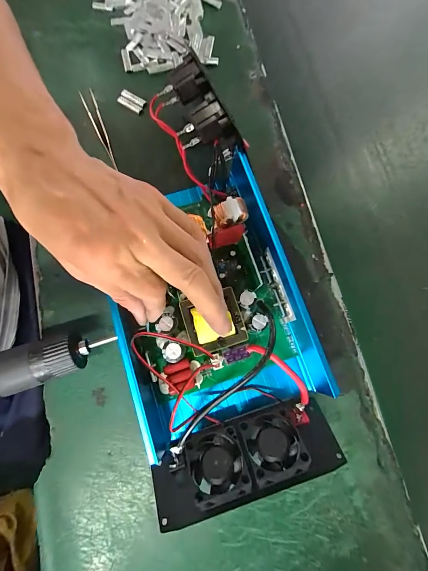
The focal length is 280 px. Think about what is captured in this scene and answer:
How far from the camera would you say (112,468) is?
23.7 cm

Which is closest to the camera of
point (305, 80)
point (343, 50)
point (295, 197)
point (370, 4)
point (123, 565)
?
point (123, 565)

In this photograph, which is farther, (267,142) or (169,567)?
(267,142)

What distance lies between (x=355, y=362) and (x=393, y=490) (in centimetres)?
10.5

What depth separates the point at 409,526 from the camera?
0.228m

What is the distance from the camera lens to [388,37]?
32.58 inches

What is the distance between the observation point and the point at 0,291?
366 millimetres

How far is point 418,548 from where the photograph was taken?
225mm

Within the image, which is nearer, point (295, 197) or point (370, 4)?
point (295, 197)

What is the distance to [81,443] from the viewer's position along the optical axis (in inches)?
9.48

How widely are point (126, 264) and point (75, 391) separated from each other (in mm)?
156

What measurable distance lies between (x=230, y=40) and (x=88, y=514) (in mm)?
513

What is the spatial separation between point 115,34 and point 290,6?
852 mm

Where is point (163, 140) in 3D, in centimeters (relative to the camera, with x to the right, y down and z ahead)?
(-5.6, -16.3, 31.5)

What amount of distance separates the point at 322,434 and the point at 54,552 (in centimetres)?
23.2

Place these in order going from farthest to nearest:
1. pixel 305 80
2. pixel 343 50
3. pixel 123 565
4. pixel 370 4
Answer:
pixel 305 80 → pixel 343 50 → pixel 370 4 → pixel 123 565

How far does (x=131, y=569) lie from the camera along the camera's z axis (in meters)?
0.219

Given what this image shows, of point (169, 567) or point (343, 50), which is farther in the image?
point (343, 50)

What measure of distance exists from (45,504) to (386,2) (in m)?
1.276

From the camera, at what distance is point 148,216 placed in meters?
0.168

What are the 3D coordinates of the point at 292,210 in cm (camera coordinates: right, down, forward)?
(8.0, -7.7, 28.8)

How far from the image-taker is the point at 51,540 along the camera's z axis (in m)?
0.225

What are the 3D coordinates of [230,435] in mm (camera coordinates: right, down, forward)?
(12, 112, 209)
